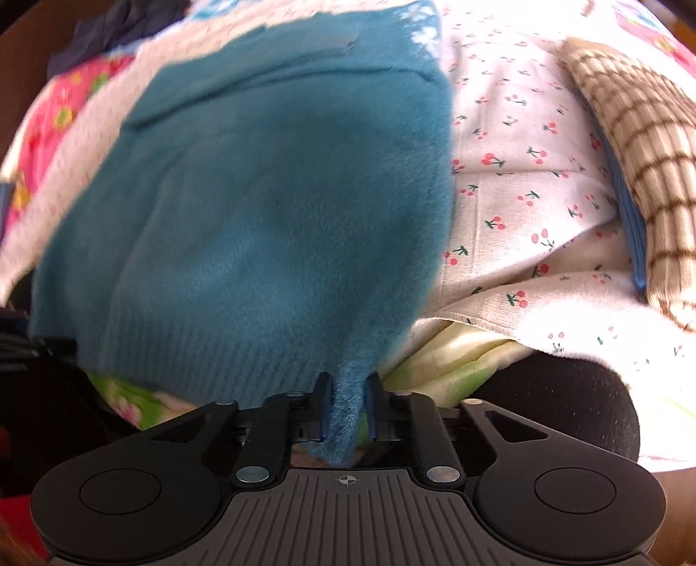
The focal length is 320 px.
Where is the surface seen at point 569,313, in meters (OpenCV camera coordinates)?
(0.114, 0.007, 0.142)

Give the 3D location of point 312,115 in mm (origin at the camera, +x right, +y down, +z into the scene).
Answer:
(-32, -158, 245)

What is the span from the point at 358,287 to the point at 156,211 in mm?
174

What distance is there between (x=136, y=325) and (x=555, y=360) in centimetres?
26.0

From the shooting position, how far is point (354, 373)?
0.454ft

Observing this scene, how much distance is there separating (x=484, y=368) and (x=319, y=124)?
0.720 ft

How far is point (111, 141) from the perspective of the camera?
34.9 centimetres

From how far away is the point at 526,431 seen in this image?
7.0 cm

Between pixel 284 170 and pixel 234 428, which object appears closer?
pixel 234 428

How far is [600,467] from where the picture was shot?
48 millimetres

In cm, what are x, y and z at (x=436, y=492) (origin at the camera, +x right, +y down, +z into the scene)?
(1.6, 3.6, 5.2)

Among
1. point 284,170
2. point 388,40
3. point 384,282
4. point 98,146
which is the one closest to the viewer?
point 384,282

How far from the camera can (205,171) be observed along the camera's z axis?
23.9 cm

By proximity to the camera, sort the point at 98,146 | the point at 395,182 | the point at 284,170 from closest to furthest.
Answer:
the point at 395,182, the point at 284,170, the point at 98,146

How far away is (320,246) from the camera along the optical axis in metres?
0.197

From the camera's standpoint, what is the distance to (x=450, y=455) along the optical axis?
62mm

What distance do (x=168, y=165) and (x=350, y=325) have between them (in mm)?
247

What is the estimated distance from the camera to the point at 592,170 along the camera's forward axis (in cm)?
17.6

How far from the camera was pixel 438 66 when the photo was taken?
0.237m

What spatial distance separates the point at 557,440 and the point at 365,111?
0.260 m

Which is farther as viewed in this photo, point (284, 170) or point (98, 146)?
point (98, 146)

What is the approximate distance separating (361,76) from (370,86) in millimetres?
22

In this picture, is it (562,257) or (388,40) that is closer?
(562,257)
